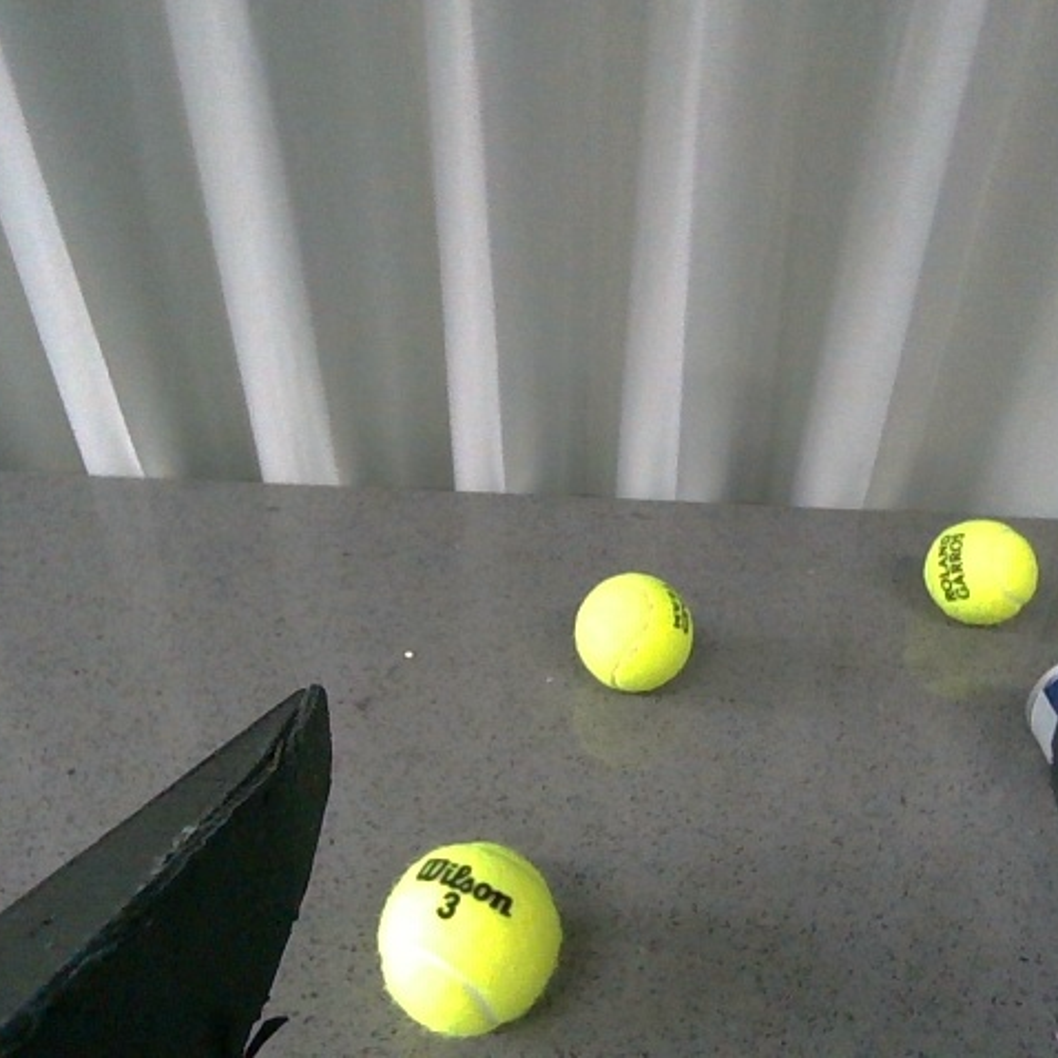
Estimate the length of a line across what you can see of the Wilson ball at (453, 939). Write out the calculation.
Real size ≈ 6.9 cm
Edge pixels: (377, 939), (563, 939)
Size in pixels = 563 - 377 = 186 px
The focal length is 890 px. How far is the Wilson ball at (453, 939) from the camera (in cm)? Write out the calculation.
Depth = focal length × real size / size in pixels = 890 × 6.9 / 186 = 33.0 cm
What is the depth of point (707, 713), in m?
0.50
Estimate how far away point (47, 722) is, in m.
0.47
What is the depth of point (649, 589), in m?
0.49
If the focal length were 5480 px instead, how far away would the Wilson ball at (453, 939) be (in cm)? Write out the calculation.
Depth = focal length × real size / size in pixels = 5480 × 6.9 / 186 = 203.3 cm
